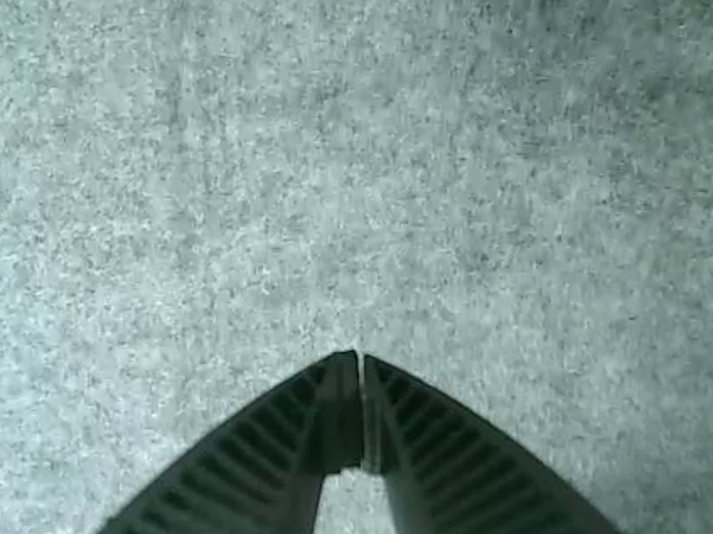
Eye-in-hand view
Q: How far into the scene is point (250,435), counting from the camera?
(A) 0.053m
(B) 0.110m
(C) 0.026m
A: B
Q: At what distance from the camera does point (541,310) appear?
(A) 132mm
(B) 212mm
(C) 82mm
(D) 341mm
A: B
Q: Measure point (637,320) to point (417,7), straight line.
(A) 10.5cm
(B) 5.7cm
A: A
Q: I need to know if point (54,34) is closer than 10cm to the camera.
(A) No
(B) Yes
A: A
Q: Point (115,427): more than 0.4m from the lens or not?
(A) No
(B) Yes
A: A
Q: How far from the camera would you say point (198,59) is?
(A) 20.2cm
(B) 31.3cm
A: A
